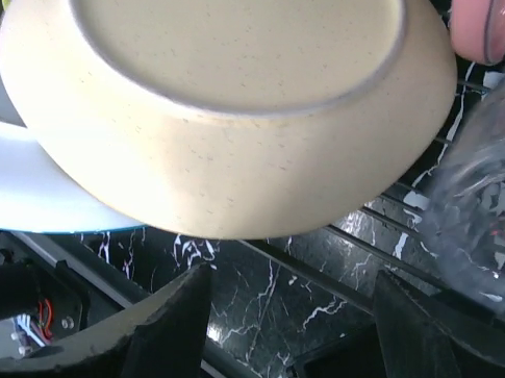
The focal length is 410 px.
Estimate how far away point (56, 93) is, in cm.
14.4
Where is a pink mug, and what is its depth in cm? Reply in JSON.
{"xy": [494, 0], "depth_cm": 16.6}
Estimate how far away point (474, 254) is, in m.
0.24
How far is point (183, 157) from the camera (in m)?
0.14
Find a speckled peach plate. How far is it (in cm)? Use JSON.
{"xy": [221, 104], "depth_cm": 13.8}
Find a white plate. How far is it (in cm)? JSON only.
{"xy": [13, 187], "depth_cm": 14.8}
